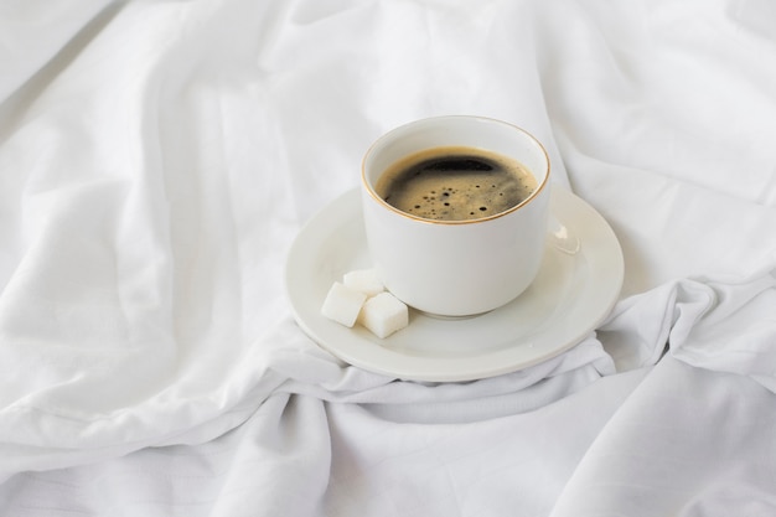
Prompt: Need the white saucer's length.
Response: 13.8 centimeters

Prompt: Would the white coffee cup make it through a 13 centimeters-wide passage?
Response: Yes

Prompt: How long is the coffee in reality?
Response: 7.1 centimeters

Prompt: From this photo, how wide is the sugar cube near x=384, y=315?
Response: 1.9 centimeters

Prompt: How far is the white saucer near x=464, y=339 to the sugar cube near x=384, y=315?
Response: 3.5 centimeters

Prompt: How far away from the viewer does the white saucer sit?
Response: 59.6 centimeters

